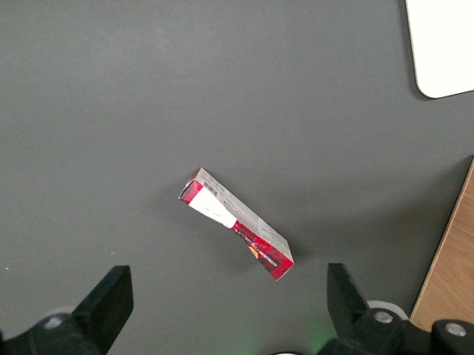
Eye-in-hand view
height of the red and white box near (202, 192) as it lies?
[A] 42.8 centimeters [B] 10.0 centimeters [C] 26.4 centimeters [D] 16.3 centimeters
[B] 10.0 centimeters
